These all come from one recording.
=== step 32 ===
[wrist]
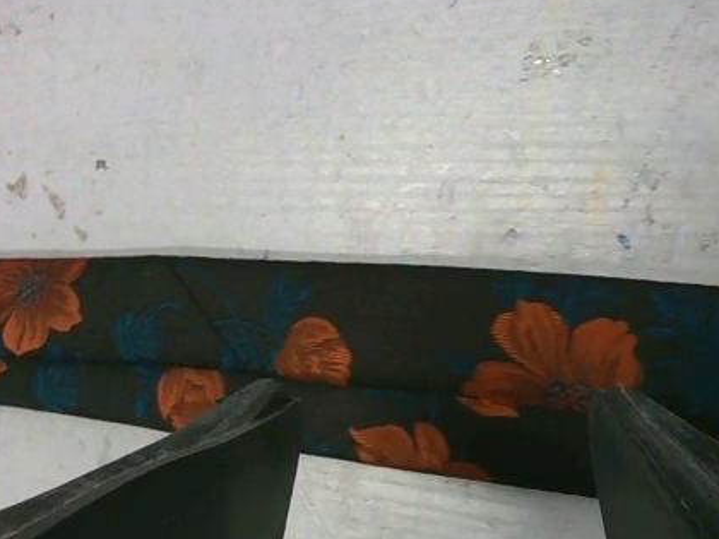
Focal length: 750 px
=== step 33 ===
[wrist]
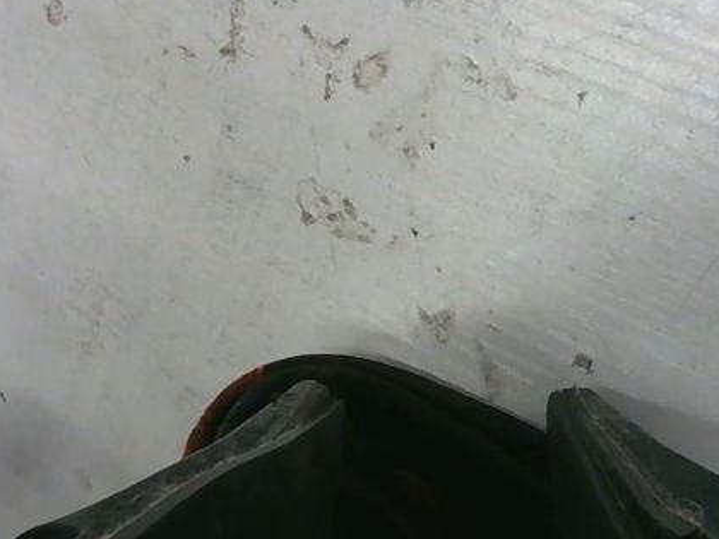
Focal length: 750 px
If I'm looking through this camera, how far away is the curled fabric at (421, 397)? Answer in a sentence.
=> The camera sees the curled fabric at (421, 397) at a depth of 16.0 centimetres.
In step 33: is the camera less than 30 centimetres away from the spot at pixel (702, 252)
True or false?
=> True.
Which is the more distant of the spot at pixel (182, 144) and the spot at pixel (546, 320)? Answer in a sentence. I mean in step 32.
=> Depth comparison of the spot at pixel (182, 144) and the spot at pixel (546, 320): the farther is the spot at pixel (182, 144).
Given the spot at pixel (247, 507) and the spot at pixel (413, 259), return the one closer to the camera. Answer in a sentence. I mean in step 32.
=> The nearer to the camera, of the spot at pixel (247, 507) and the spot at pixel (413, 259), is the spot at pixel (247, 507).
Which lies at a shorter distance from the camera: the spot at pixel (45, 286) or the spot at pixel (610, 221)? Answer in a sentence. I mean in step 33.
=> Looking at the spot at pixel (45, 286) and the spot at pixel (610, 221), the camera sits closer to the spot at pixel (610, 221).
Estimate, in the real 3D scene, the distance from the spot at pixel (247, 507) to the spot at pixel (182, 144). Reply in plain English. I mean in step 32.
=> Straight-line distance, the spot at pixel (247, 507) to the spot at pixel (182, 144): 14.2 centimetres.
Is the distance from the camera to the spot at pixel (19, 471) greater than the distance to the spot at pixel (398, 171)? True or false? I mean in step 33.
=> True.
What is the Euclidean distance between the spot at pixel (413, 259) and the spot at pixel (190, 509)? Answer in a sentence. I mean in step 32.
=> In the real scene, the spot at pixel (413, 259) and the spot at pixel (190, 509) are separated by 12.0 centimetres, point to point.
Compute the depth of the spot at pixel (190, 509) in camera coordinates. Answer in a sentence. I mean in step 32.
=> The depth of the spot at pixel (190, 509) is 9.3 centimetres.
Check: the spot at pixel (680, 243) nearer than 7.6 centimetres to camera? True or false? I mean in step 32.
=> False.
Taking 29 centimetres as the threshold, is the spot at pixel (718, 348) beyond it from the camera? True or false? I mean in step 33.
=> False.
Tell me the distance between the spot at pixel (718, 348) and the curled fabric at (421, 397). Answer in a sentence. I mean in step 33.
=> The actual distance between the spot at pixel (718, 348) and the curled fabric at (421, 397) is close to 6.2 centimetres.
